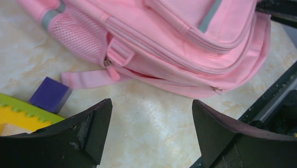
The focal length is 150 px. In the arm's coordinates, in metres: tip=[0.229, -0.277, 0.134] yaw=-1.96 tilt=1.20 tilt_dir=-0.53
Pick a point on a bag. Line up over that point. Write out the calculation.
Bag: pixel (175, 42)
Where the gripper would land: (127, 115)
Gap right in the image ≈ 0.036 m
Gap up in the image ≈ 0.083 m
Image right, in the arm's axes = (cos(yaw), sin(yaw)) = (cos(-1.96), sin(-1.96)) = (-0.379, -0.925)
Image up, in the arm's axes = (-sin(yaw), cos(yaw)) = (0.925, -0.379)
Move = gap right * image right + gap up * image up = 0.036 * (-0.379, -0.925) + 0.083 * (0.925, -0.379) = (0.063, -0.065) m
New position = tip + move = (0.229, -0.277) + (0.063, -0.065) = (0.292, -0.342) m
Length of the move = sqrt(0.063^2 + (-0.065)^2) = 0.091 m
Lined up already (within 0.02 m)? 0.091 >= 0.02, so no
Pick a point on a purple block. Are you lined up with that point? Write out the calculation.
Purple block: pixel (51, 95)
Where the gripper would land: (127, 115)
Gap right in the image ≈ -0.108 m
Gap up in the image ≈ 0.019 m
Image right, in the arm's axes = (cos(yaw), sin(yaw)) = (cos(-1.96), sin(-1.96)) = (-0.379, -0.925)
Image up, in the arm's axes = (-sin(yaw), cos(yaw)) = (0.925, -0.379)
Move = gap right * image right + gap up * image up = -0.108 * (-0.379, -0.925) + 0.019 * (0.925, -0.379) = (0.059, 0.093) m
New position = tip + move = (0.229, -0.277) + (0.059, 0.093) = (0.288, -0.184) m
Length of the move = sqrt(0.059^2 + 0.093^2) = 0.110 m
Lined up (within 0.02 m)? 0.110 >= 0.02, so no
